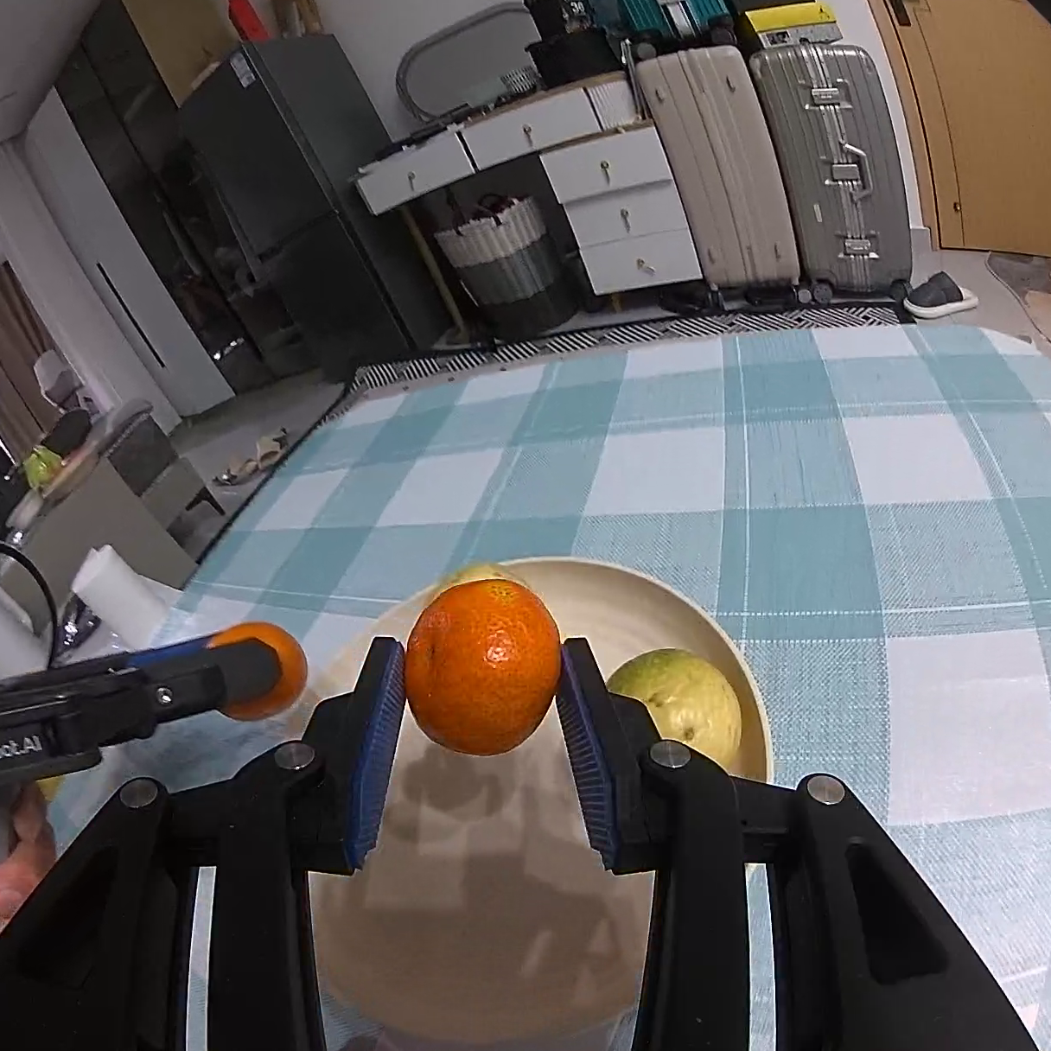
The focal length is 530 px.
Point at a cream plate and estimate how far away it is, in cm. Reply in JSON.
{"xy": [480, 925], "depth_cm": 14.6}
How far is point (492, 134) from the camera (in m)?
1.212
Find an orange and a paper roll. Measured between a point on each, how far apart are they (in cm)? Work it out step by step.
Orange: at (485, 647), depth ≈ 10.6 cm
Paper roll: at (115, 593), depth ≈ 49.8 cm
Offset in the image plane ≈ 41.8 cm
Depth offset = 49.8 - 10.6 = 39.2 cm
Distance = √(offset in the image plane² + depth offset²) = √(41.8² + 39.2²) = 57.3 cm
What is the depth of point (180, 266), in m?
2.112
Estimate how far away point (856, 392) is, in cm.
25.9
